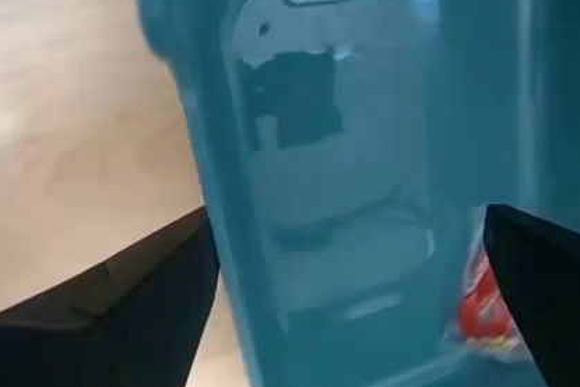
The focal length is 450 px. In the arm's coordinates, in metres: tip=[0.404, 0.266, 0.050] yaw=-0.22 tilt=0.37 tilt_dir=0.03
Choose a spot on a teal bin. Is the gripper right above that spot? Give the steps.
Teal bin: at (445, 55)
Going straight down, the gripper lands at: (300, 177)
Offset right in the image ≈ 0.049 m
Offset up in the image ≈ 0.038 m
Image right, in the arm's axes = (cos(yaw), sin(yaw)) = (cos(-0.22), sin(-0.22)) = (0.976, -0.218)
Image up, in the arm's axes = (-sin(yaw), cos(yaw)) = (0.218, 0.976)
Move = offset right * image right + offset up * image up = 0.049 * (0.976, -0.218) + 0.038 * (0.218, 0.976) = (0.056, 0.026) m
New position = tip + move = (0.404, 0.266) + (0.056, 0.026) = (0.460, 0.292) m
Length of the move = sqrt(0.056^2 + 0.026^2) = 0.062 m
Lined up (within 0.02 m)? 0.062 >= 0.02, so no
